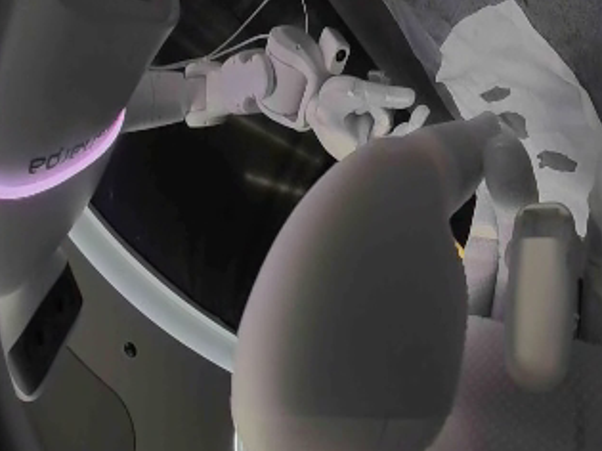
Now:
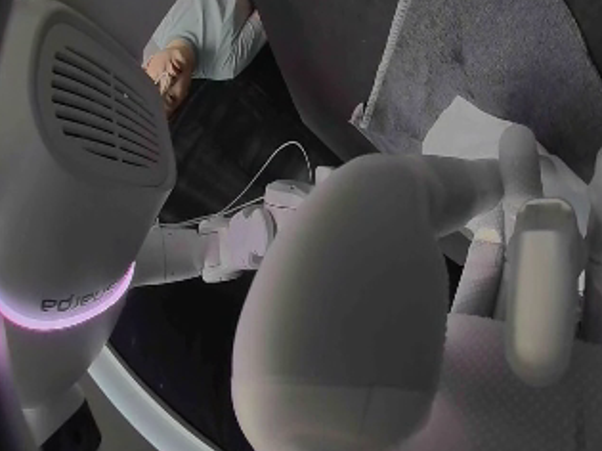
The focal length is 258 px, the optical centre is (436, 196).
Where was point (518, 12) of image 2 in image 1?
out of view
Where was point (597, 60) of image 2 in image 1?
out of view
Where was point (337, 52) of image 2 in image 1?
out of view
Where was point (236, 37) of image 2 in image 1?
out of view
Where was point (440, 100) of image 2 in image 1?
out of view
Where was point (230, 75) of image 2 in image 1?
out of view
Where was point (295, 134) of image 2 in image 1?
out of view
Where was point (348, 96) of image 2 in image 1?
out of view
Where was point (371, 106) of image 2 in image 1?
out of view
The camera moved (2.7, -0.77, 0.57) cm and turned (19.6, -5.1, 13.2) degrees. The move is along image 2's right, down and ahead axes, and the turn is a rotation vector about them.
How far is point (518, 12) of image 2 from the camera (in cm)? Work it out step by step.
In image 1: out of view, so can't triangulate
Depth by eye ≈ 8.8 cm
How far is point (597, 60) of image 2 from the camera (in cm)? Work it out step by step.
In image 1: out of view, so can't triangulate
Depth by eye ≈ 8.3 cm
